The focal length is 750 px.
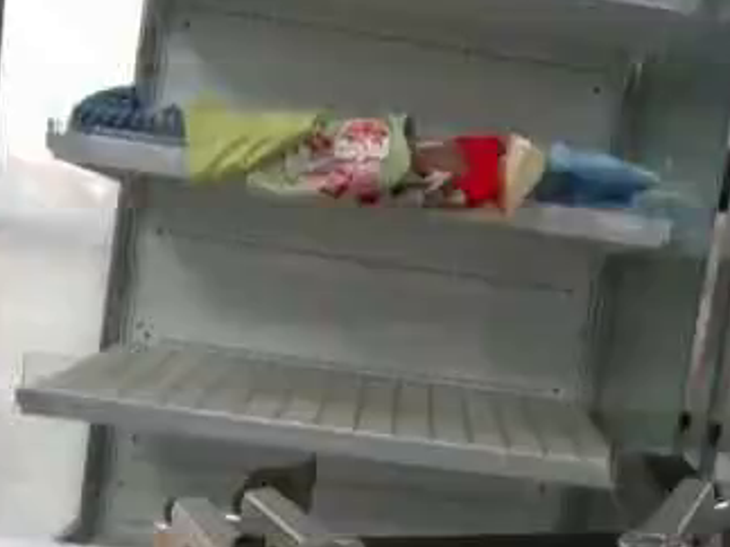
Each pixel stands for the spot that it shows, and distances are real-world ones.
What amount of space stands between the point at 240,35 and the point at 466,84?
0.429 m

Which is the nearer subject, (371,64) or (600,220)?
(600,220)

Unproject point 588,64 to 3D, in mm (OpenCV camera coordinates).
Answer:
(421, -390, 1382)

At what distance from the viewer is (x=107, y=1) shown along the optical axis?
1660mm

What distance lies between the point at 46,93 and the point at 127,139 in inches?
26.63

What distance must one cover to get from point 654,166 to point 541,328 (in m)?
0.377

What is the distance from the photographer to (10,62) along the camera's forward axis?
1694 millimetres

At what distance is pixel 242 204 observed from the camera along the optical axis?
4.715ft

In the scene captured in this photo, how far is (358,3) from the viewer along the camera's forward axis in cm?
131.0

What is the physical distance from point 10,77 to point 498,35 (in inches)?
40.69

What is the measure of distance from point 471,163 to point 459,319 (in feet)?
1.492

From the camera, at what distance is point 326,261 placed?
1432mm

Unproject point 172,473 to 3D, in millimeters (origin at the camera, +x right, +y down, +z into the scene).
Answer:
(-358, 379, 1444)

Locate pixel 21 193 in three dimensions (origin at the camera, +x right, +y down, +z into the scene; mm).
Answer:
(-731, -169, 1709)

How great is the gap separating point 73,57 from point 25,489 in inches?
35.08

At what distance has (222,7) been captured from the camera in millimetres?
1443

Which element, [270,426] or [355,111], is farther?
[355,111]

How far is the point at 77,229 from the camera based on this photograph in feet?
5.529

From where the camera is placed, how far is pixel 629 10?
1068 mm

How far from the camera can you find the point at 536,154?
1027 millimetres
